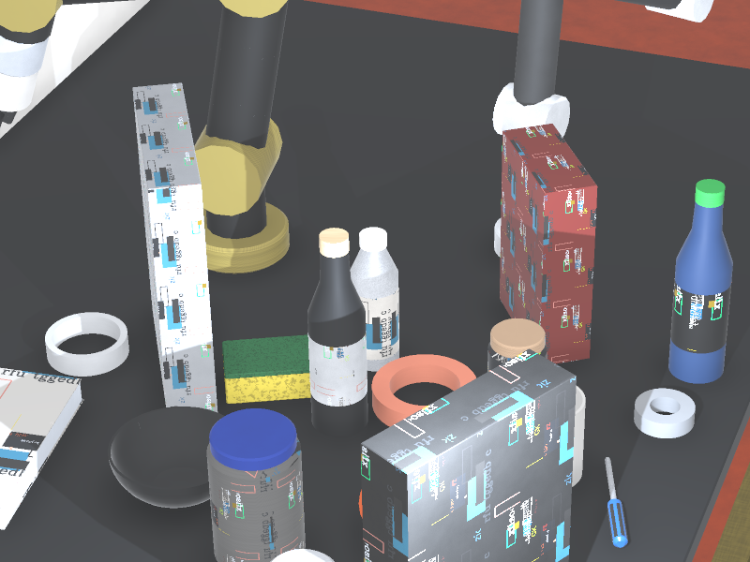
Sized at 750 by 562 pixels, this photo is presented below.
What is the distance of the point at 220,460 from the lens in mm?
1979

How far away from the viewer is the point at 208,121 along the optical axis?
8.020 ft

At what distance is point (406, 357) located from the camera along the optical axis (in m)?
2.312

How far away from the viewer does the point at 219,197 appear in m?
2.456

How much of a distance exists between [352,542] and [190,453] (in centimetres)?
21.6

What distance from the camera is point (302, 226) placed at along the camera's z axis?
2591 millimetres

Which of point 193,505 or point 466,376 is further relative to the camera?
point 466,376

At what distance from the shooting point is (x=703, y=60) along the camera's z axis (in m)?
4.764

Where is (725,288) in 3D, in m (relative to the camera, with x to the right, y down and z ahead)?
(0.371, 0.008, 2.245)

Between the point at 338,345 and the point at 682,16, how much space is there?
0.685 metres

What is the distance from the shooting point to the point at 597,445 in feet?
7.261

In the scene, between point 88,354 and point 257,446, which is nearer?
point 257,446

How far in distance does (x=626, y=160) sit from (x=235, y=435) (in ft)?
2.950

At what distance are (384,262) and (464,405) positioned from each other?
1.548 ft

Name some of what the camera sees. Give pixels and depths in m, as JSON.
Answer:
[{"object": "bottle", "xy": [701, 292], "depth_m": 2.238}]

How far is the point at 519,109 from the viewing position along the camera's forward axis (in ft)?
7.908

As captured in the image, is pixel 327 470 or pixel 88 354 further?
pixel 88 354

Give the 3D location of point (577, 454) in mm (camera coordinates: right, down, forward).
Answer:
(204, 175, 2138)
